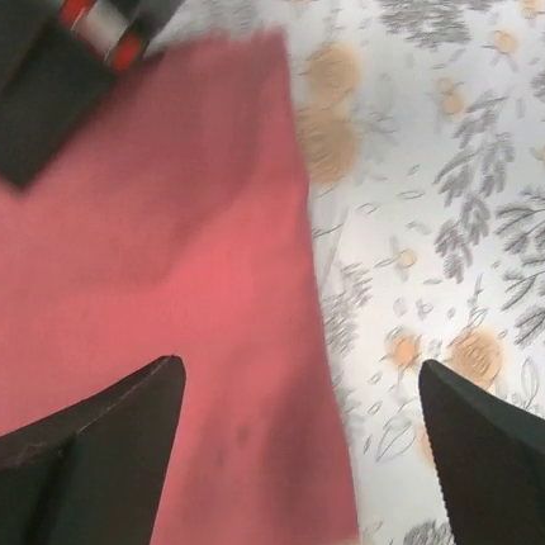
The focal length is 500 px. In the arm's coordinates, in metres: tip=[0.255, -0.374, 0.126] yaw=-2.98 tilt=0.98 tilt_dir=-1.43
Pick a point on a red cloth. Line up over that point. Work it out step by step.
Red cloth: pixel (157, 241)
Going straight down, the gripper lands at: (291, 364)
Gap right in the image ≈ -0.069 m
Gap up in the image ≈ 0.062 m
Image right, in the arm's axes = (cos(yaw), sin(yaw)) = (cos(-2.98), sin(-2.98)) = (-0.987, -0.161)
Image up, in the arm's axes = (-sin(yaw), cos(yaw)) = (0.161, -0.987)
Move = gap right · image right + gap up · image up = -0.069 · (-0.987, -0.161) + 0.062 · (0.161, -0.987) = (0.078, -0.050) m
New position = tip + move = (0.255, -0.374) + (0.078, -0.050) = (0.333, -0.424) m
Distance to move = √(0.078² + (-0.050)²) = 0.093 m
Lined up to begin with (within 0.02 m)? 0.093 ≥ 0.02, so no
